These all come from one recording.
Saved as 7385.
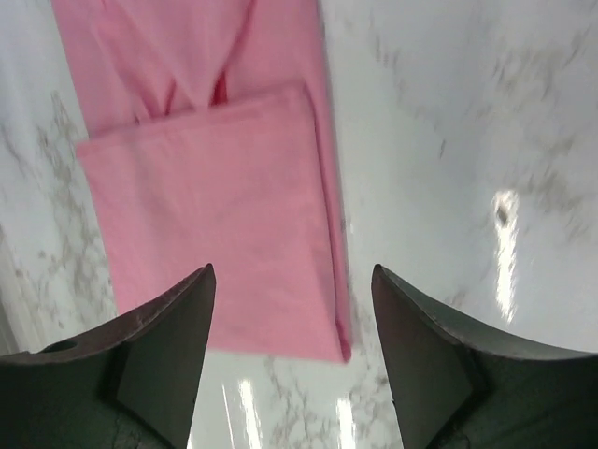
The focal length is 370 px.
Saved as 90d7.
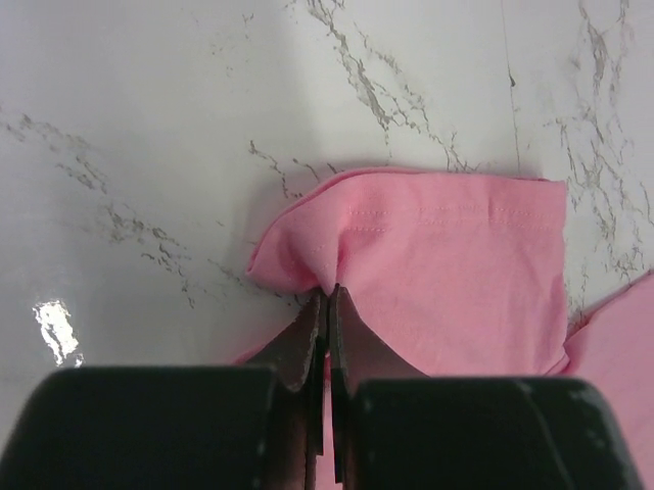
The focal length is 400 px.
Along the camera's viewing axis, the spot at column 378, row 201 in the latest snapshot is 157mm out.
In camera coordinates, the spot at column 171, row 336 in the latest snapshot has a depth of 130mm.
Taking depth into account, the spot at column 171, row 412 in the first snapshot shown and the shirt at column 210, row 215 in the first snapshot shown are 223mm apart.
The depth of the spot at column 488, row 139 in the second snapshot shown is 184mm.
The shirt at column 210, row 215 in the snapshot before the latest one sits 309mm from the camera.
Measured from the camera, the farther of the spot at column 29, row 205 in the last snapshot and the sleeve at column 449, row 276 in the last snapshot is the sleeve at column 449, row 276 in the last snapshot.
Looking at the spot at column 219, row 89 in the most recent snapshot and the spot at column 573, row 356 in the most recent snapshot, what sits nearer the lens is the spot at column 219, row 89 in the most recent snapshot.
